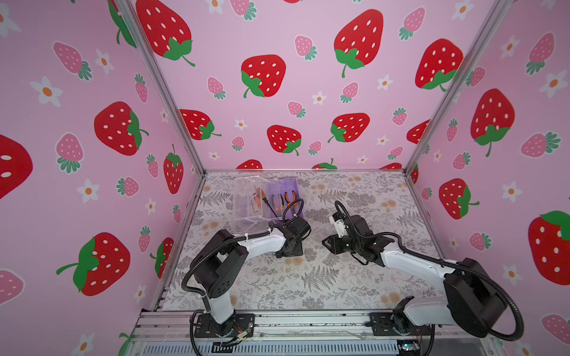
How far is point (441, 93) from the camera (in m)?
0.930
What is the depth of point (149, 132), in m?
0.819
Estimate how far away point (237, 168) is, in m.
1.273
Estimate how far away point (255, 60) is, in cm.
84.7
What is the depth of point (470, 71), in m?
0.837
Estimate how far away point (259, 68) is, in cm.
86.0
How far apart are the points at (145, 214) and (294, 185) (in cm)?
64.5
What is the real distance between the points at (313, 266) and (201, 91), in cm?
87.9
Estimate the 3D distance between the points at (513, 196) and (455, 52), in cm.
56.4
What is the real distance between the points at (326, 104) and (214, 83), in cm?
48.7
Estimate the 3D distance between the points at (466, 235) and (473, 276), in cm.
45.7
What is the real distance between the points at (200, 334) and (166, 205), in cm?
53.8
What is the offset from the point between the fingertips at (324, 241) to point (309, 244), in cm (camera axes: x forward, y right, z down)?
8.1, -5.8, 3.1
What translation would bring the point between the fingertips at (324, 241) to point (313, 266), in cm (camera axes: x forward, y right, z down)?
1.7, -4.5, 10.7
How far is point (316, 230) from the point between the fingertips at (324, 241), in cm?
13.0
